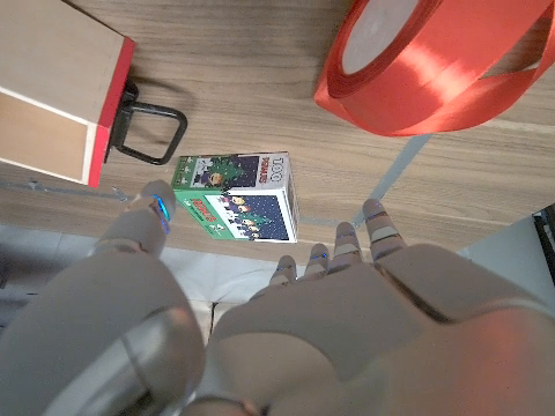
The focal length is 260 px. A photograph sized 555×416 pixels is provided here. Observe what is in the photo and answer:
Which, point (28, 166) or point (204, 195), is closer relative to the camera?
point (28, 166)

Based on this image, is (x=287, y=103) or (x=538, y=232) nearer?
(x=287, y=103)

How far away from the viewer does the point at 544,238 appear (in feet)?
5.79

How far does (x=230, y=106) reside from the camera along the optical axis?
27.5 centimetres

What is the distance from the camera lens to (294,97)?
26.2 cm

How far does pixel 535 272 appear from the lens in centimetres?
169.5

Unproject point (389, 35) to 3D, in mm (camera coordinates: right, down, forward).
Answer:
(59, -86, 148)

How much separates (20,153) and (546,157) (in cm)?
54.8

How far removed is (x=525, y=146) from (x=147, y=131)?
1.400ft

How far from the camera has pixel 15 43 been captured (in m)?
0.17

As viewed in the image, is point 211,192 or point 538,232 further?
point 538,232

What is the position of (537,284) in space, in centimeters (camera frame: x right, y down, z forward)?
(153.0, 42.3, 165.7)

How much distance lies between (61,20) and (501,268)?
7.054 ft

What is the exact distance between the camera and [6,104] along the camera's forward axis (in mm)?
234

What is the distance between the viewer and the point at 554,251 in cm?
170.4

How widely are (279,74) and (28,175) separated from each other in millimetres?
499

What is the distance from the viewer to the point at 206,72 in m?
0.24
